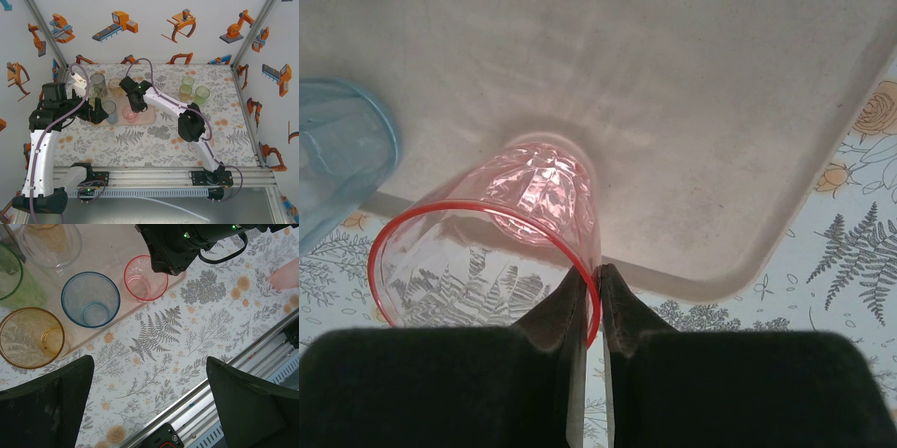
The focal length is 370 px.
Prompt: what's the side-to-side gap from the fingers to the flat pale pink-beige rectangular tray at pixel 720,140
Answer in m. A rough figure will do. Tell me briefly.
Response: Roughly 0.06 meters right.

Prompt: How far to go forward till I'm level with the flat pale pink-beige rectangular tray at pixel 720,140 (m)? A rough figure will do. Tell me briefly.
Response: Approx. 0.08 meters.

